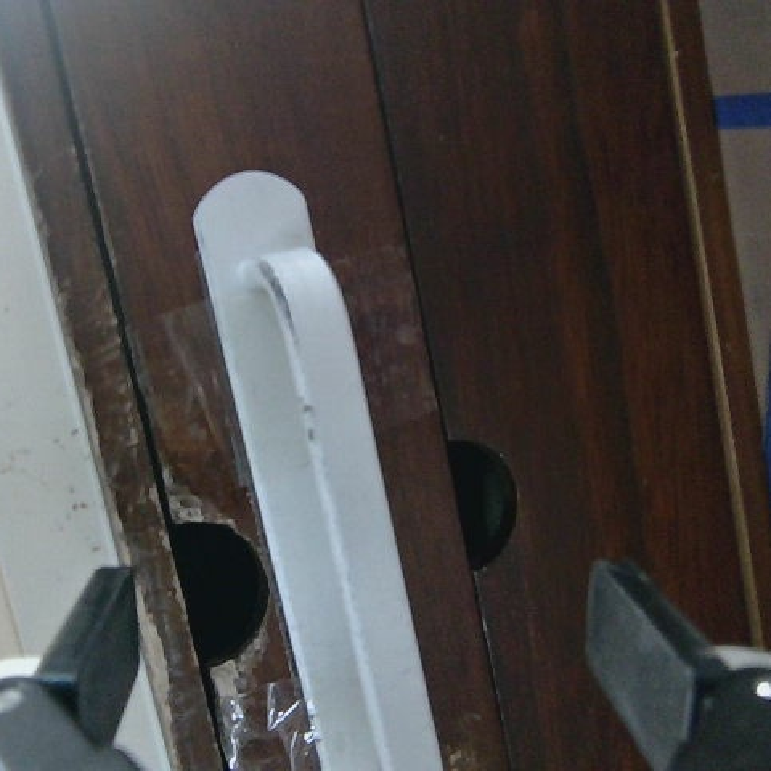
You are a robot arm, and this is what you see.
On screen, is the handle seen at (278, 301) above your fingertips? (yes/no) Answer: Yes.
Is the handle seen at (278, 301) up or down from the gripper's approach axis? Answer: Shift up.
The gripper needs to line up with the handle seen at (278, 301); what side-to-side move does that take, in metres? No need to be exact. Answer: Should be 0.02 m to the left.
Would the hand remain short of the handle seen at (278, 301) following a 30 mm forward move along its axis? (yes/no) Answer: no
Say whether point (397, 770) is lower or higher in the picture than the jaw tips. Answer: In the picture, point (397, 770) appears lower than the jaw tips.
